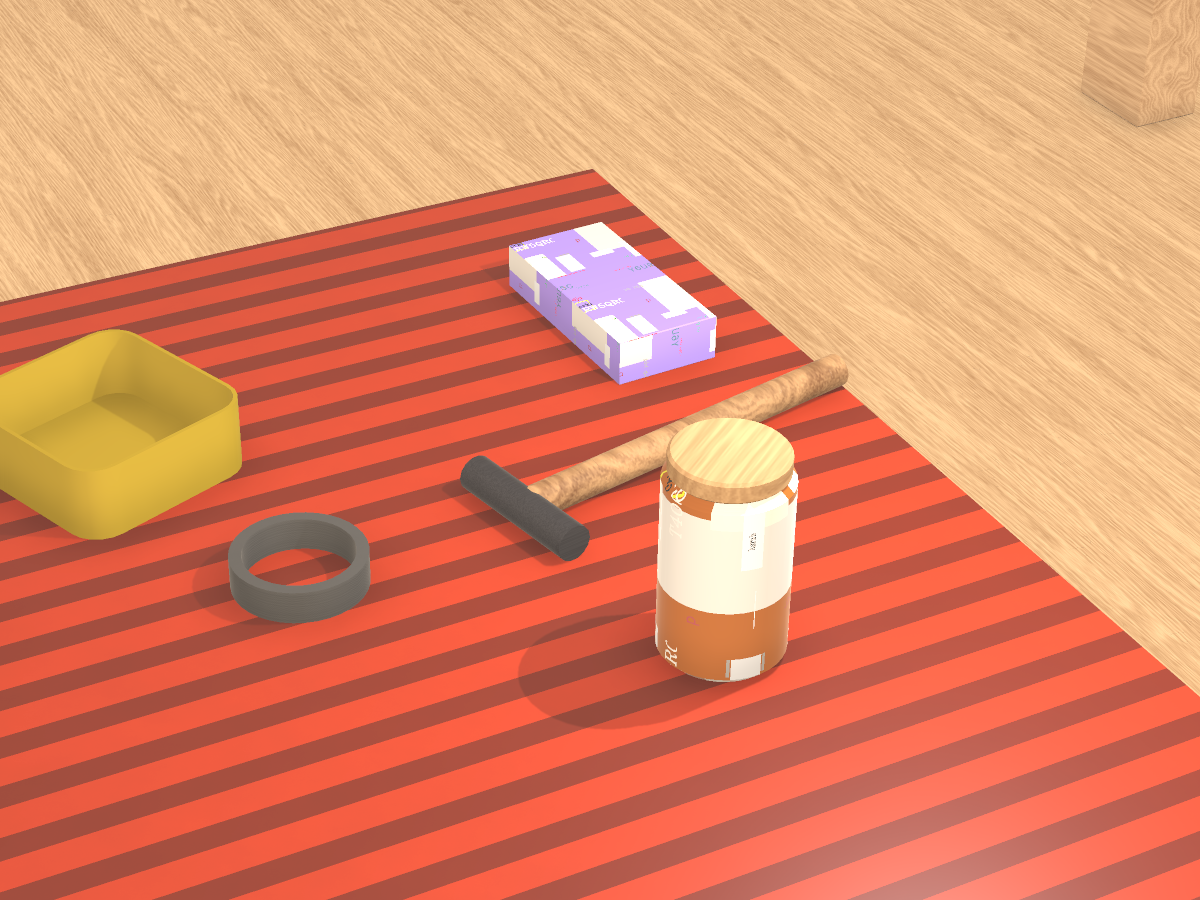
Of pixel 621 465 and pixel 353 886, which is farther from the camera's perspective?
pixel 621 465

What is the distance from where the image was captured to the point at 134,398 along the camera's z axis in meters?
1.895

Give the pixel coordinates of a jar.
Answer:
(725, 549)

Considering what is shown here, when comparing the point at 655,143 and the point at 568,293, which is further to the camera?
the point at 655,143

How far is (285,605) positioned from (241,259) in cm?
49.6

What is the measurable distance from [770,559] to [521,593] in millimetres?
202

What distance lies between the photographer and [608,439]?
1863 mm

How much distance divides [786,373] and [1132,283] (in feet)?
6.757

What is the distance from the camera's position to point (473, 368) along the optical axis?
1944mm

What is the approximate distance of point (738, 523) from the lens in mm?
1554

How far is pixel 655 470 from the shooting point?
1.830m

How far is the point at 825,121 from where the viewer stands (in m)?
4.294

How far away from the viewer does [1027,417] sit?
3521mm

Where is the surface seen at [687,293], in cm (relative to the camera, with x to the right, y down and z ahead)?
(6.7, -12.0, 197.1)

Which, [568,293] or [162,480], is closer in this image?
[162,480]

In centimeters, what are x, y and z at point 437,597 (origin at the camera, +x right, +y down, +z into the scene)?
(-10.7, 9.7, 169.8)

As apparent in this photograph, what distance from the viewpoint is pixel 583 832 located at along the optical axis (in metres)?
1.505

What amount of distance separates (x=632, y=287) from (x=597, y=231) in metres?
0.094
